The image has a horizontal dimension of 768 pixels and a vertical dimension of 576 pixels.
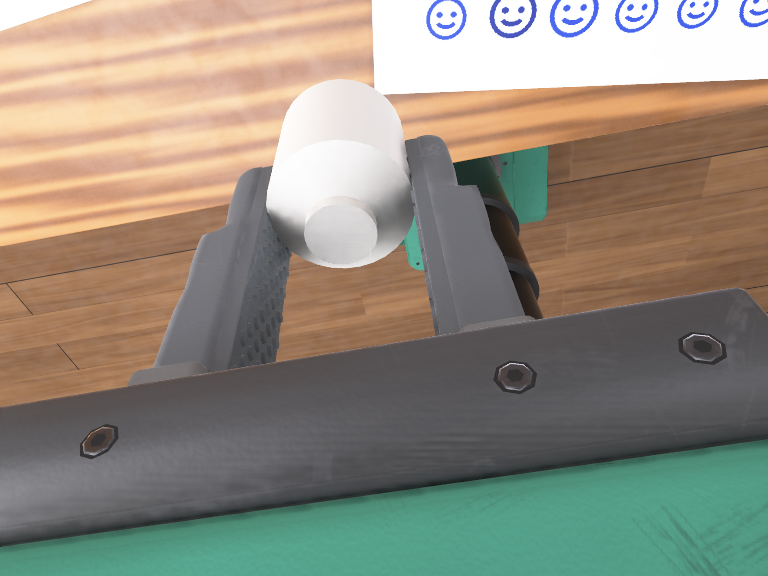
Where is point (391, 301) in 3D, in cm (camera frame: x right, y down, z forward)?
(2.4, 4.3, 167.5)

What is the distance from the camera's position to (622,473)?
0.050 metres

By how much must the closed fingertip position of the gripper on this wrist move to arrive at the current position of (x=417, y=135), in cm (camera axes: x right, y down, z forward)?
(4.4, -12.5, 38.7)

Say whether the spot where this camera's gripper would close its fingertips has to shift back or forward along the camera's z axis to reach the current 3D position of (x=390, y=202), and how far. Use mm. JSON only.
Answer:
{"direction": "back", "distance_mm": 26}

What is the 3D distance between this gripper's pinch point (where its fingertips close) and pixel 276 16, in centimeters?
38.1

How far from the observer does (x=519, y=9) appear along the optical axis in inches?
18.22

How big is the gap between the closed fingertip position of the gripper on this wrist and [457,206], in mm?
48

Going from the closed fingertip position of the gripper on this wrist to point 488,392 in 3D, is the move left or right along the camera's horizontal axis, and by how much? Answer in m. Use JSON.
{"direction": "right", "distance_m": 0.022}

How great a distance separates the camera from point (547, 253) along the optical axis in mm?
1583

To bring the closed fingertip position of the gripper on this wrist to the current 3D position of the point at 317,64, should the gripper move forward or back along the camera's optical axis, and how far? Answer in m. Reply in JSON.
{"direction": "forward", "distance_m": 0.337}

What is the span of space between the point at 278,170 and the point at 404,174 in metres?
0.029

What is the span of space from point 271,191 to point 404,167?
32mm

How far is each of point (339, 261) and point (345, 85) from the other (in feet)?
0.171

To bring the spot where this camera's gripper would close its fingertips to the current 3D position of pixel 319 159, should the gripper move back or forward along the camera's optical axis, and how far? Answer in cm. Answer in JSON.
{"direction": "back", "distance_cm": 3.1}

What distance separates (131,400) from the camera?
0.069 meters

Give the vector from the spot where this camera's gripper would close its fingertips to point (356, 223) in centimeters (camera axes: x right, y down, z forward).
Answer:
(0.4, 1.5, -3.1)

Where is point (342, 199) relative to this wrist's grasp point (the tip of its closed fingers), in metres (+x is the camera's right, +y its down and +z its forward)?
(0.001, 0.010, -0.033)

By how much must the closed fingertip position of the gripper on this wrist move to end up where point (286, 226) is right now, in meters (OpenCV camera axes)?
(-0.013, 0.015, -0.022)

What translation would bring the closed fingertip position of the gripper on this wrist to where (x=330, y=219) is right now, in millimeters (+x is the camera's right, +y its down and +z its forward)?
(-1, 14, -32)

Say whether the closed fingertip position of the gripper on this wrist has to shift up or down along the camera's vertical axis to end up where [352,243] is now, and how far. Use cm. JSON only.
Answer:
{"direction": "down", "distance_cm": 1.9}
